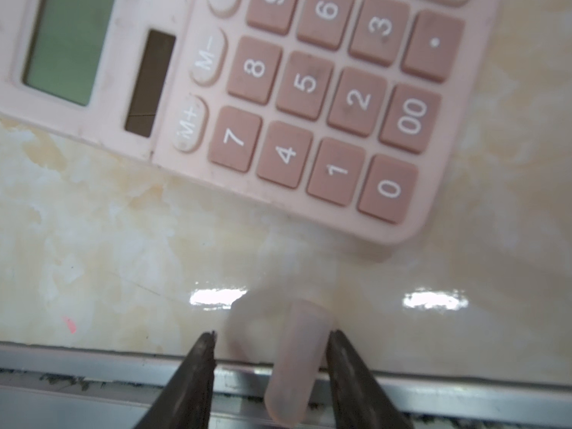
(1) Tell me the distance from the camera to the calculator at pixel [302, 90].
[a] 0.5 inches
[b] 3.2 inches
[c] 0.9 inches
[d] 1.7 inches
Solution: b
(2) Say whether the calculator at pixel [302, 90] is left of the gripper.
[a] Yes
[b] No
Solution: b
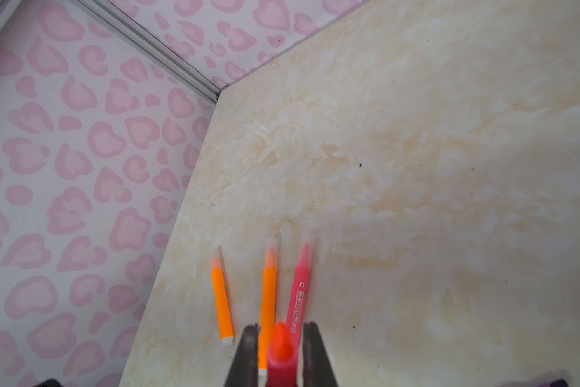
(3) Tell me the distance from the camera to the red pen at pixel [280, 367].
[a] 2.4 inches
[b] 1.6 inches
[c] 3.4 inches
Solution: c
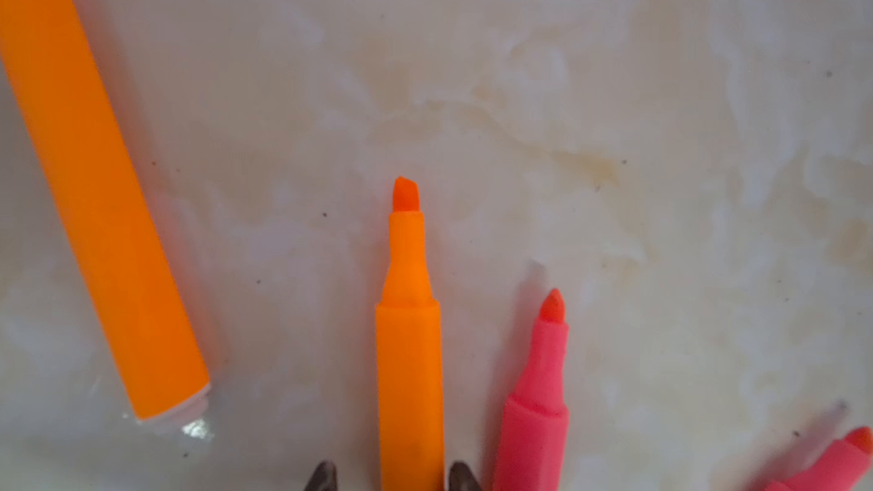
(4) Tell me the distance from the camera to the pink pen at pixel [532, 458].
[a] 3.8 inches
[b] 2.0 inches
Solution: a
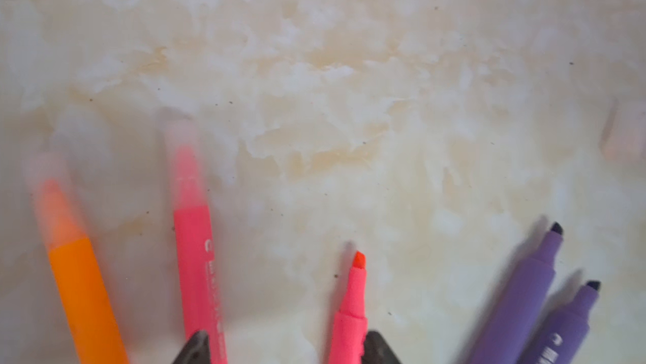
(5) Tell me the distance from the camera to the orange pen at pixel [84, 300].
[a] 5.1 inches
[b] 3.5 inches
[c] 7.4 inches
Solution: a
